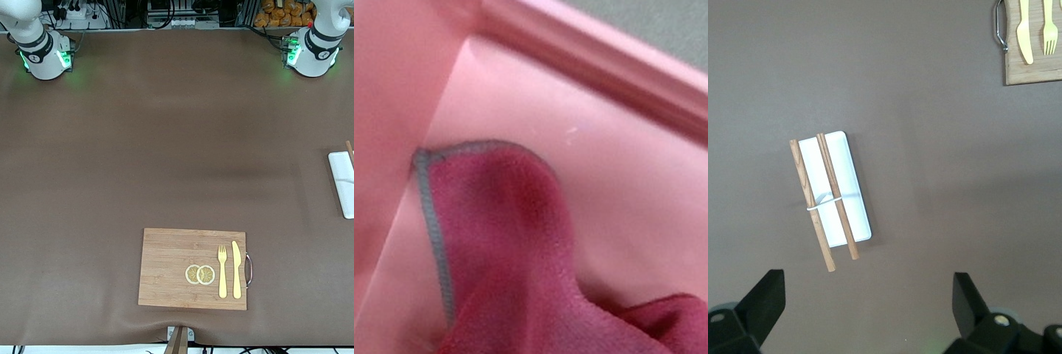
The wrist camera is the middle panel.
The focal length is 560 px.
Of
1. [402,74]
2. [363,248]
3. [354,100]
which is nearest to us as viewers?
[354,100]

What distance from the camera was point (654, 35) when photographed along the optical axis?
22.7 centimetres

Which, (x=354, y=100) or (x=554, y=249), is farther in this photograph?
(x=554, y=249)

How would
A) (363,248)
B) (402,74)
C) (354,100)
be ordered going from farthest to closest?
(363,248)
(402,74)
(354,100)

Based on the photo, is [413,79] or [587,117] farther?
[587,117]

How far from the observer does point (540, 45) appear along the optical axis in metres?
0.223

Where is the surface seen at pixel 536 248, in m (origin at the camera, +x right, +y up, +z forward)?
(0.002, -0.027, 0.214)

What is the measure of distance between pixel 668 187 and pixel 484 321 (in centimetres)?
9.5

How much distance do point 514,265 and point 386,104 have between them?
0.077 m

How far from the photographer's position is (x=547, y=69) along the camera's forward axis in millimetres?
232

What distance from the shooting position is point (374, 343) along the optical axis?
256 mm

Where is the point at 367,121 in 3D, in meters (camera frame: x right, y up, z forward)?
(-0.051, 0.017, 0.189)

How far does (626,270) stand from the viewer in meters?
0.241

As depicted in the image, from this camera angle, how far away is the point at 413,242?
0.811 ft

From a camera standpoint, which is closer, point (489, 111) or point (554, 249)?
point (554, 249)

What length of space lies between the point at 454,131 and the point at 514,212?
4.3 centimetres

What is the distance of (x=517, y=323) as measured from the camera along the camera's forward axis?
8.57 inches

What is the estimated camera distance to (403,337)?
25.4 centimetres

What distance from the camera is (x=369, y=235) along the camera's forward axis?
231 millimetres

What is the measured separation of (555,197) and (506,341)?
6.0 centimetres

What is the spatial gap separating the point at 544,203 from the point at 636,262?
5.5 centimetres

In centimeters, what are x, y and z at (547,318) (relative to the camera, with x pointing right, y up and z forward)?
(0.6, -5.3, 20.7)

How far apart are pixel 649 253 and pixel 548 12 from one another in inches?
5.42
